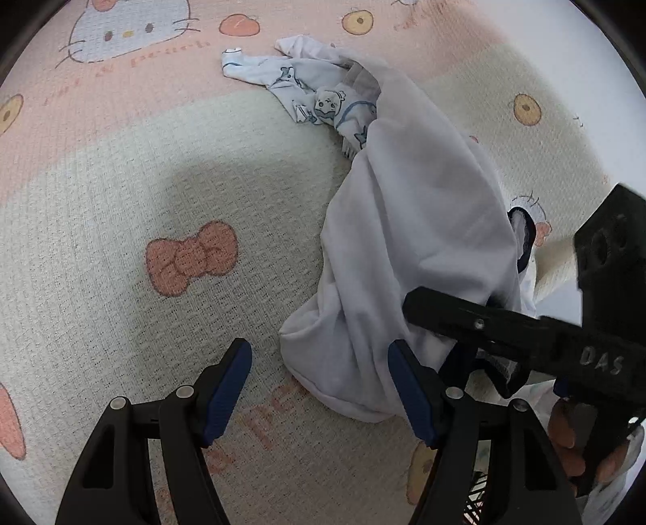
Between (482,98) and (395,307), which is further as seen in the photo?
(482,98)

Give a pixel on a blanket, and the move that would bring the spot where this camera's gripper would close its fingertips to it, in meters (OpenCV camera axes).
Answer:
(161, 181), offset (-0.108, -0.097, 0.007)

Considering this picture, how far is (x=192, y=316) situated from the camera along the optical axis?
0.409 feet

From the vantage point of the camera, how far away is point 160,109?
15.1 cm

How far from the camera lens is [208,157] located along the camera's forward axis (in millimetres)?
157

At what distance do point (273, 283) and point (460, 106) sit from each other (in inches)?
18.13

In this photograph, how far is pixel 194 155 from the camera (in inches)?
6.03

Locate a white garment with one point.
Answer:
(408, 242)

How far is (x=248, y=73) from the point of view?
194 mm

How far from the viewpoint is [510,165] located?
0.315m

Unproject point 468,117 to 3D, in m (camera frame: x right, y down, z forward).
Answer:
(0.270, -0.283, 0.328)

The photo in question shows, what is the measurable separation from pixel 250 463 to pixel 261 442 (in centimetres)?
1.6

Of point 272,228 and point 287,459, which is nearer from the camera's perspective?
point 287,459

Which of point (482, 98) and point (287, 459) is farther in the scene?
point (482, 98)

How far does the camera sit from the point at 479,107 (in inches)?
12.16

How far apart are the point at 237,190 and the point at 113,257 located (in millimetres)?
96

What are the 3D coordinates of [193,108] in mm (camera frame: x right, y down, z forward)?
(-112, -146, 164)

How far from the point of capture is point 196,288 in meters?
0.130

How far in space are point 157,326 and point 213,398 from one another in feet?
0.226
